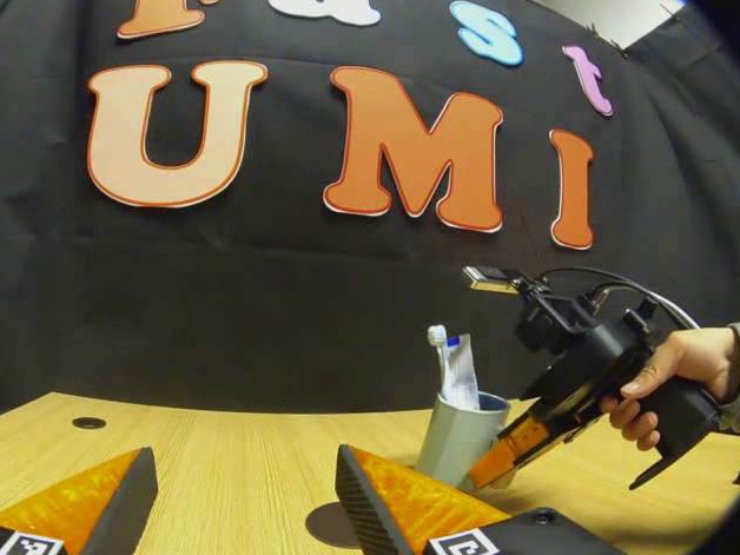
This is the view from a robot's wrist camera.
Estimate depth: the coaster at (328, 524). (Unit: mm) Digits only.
317
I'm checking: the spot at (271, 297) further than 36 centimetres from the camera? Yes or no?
Yes.
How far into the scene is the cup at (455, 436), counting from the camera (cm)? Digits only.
38
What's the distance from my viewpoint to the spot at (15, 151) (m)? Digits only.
0.40
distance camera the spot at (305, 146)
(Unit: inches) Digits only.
24
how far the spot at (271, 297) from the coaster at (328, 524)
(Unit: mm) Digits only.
421
